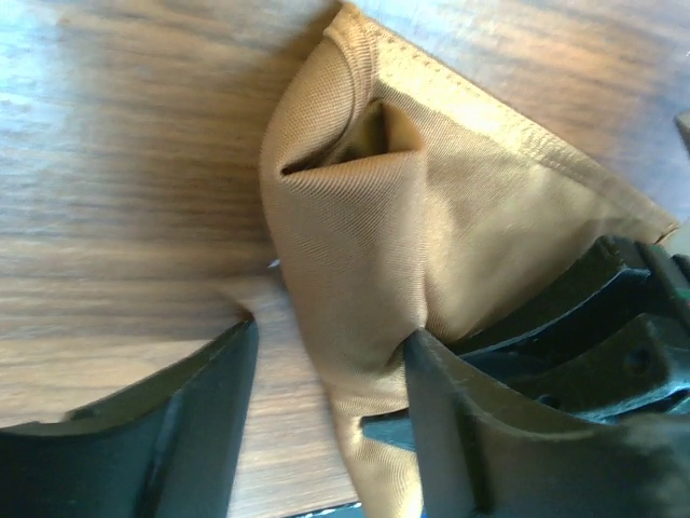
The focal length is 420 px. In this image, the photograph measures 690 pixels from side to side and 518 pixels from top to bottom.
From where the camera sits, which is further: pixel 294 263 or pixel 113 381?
pixel 113 381

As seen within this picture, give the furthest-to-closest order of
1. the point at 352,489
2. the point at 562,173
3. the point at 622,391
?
the point at 352,489 → the point at 562,173 → the point at 622,391

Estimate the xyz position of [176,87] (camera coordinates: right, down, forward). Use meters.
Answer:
(-0.039, -0.039, 0.093)

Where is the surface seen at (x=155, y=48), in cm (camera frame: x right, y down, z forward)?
(-4.1, -4.5, 8.6)

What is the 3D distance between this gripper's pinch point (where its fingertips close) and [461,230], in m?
0.060

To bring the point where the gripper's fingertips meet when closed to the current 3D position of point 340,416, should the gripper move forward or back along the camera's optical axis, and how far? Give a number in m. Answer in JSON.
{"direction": "forward", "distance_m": 0.033}

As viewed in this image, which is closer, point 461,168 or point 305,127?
point 305,127

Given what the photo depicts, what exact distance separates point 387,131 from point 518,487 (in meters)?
0.085

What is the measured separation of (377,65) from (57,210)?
8.5cm

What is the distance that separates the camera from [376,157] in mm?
100

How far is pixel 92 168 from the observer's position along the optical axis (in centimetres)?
9.8

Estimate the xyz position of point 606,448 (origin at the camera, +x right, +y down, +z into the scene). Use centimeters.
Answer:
(2.4, 1.8, 3.9)

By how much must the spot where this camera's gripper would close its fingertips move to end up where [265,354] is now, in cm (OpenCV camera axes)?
(-2.5, 1.1, 1.5)

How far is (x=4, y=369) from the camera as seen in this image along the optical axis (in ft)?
0.424

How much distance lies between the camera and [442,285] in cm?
16.5

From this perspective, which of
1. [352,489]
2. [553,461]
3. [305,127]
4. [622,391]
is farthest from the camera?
[352,489]

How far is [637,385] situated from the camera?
11.4cm

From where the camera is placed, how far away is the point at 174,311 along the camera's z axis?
0.135 meters

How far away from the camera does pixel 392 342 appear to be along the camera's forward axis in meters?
0.137

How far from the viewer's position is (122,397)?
81 mm

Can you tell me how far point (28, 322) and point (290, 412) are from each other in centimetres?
11.3

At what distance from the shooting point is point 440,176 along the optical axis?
13.1 centimetres

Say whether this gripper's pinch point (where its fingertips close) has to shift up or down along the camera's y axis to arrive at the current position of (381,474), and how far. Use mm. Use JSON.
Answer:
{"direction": "down", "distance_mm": 77}

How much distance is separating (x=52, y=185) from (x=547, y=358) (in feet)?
0.572

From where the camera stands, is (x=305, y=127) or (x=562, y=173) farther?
(x=562, y=173)

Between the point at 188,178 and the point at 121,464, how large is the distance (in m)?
0.070

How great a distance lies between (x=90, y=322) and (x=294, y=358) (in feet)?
0.244
